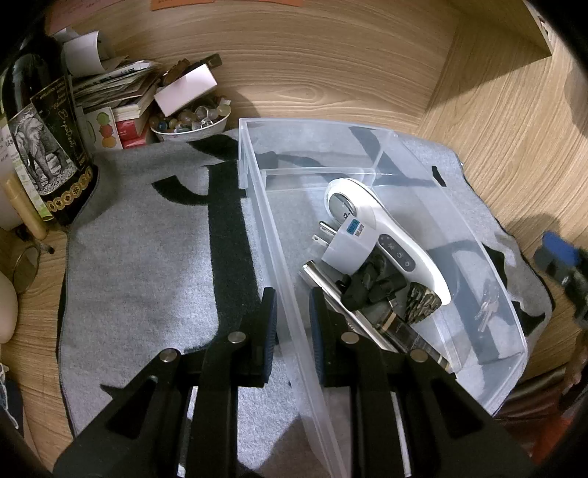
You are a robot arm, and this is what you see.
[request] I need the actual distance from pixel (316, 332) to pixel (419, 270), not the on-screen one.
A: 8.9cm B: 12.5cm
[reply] B: 12.5cm
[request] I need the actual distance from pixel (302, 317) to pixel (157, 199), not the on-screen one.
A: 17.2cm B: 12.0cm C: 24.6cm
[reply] A: 17.2cm
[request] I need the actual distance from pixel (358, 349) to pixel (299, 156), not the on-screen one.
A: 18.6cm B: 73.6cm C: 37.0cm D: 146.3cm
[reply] A: 18.6cm
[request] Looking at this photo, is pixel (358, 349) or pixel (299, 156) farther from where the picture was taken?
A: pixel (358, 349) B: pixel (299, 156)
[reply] B: pixel (299, 156)
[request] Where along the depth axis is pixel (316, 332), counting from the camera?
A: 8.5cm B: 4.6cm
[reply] A: 8.5cm
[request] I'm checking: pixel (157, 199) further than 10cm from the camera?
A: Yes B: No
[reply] A: Yes
